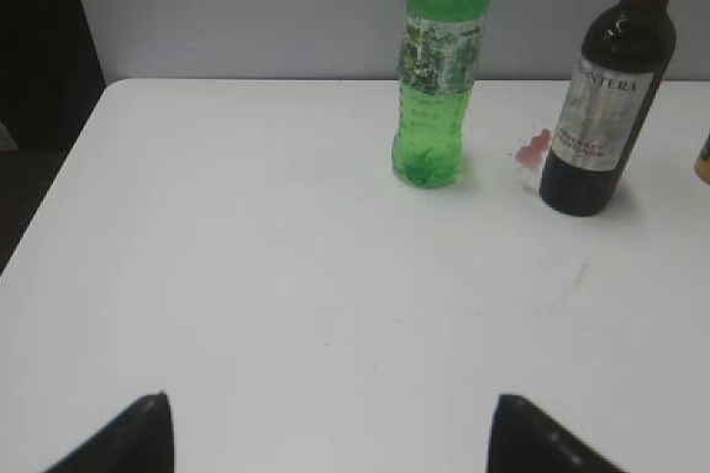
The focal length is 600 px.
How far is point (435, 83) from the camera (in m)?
0.45
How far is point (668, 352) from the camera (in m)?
0.40
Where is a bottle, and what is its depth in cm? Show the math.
Location: (629, 43)
Edges: (569, 87), (643, 118)
Apparent span = √((643 − 569)² + (118 − 87)²) = 80 px
Real span ≈ 5.5 cm
Depth = focal length × real span / apparent span = 600 × 5.5 / 80 = 41.2 cm
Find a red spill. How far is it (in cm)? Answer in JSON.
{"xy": [530, 154], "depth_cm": 54.6}
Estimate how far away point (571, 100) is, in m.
0.44
